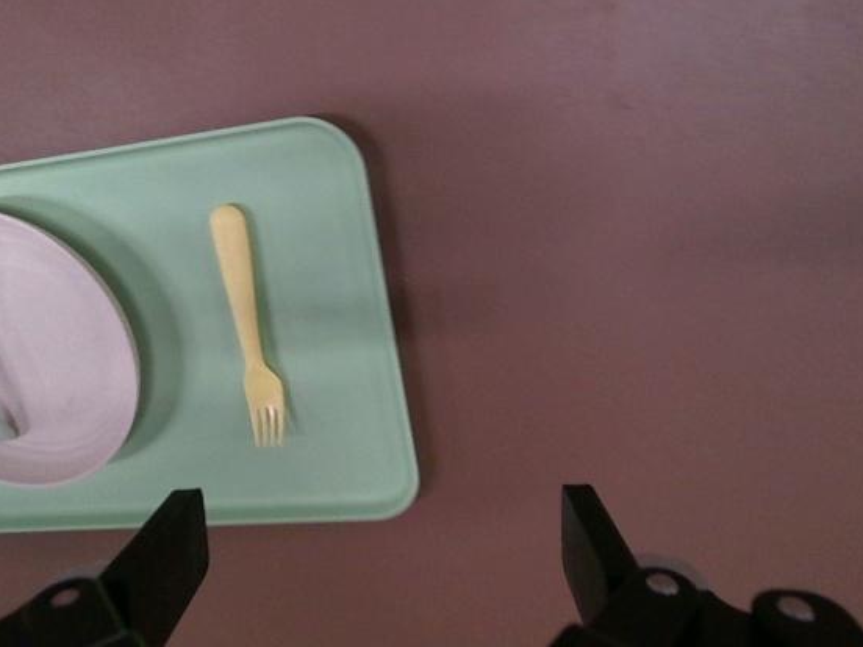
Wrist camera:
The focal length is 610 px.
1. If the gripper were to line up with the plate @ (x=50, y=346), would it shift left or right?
From what I can see, left.
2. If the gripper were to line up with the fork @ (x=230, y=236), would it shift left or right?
From what I can see, left.
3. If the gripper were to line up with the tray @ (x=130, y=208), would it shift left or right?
From what I can see, left.
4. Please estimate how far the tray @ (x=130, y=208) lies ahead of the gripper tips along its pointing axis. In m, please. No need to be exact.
Something like 0.22 m.
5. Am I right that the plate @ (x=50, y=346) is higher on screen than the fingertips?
Yes.
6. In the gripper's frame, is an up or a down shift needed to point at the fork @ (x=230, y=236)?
Move the gripper up.
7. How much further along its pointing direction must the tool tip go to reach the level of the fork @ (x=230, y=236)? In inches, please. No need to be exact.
Approximately 8 in.
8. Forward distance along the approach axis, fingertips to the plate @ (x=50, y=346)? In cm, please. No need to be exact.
Still 24 cm.
